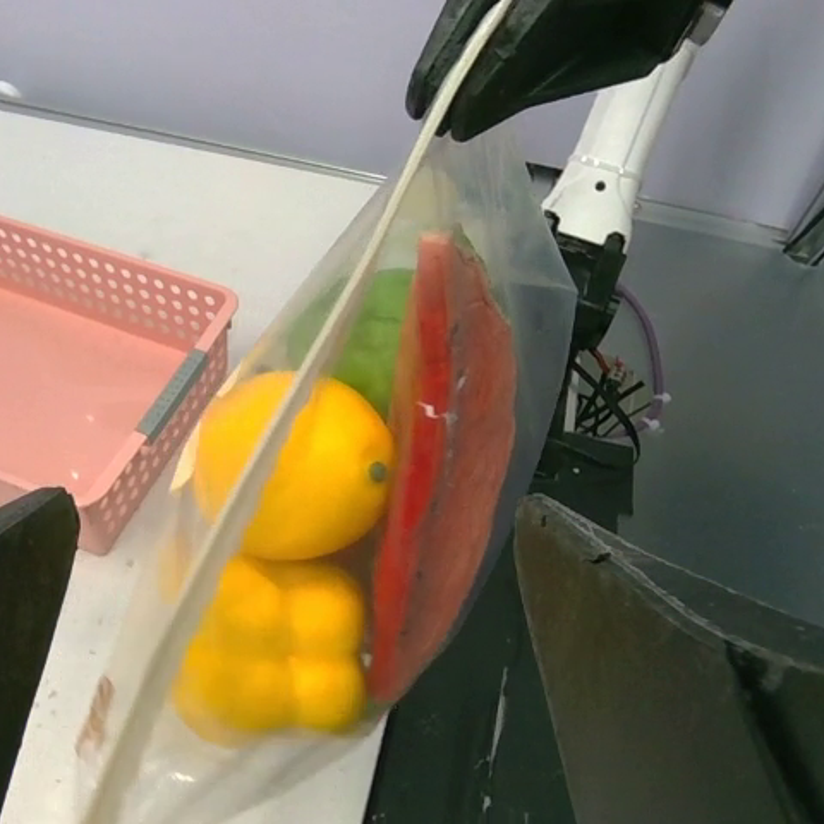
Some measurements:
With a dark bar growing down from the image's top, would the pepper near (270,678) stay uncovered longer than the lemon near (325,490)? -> yes
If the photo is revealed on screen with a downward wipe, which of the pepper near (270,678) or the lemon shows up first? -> the lemon
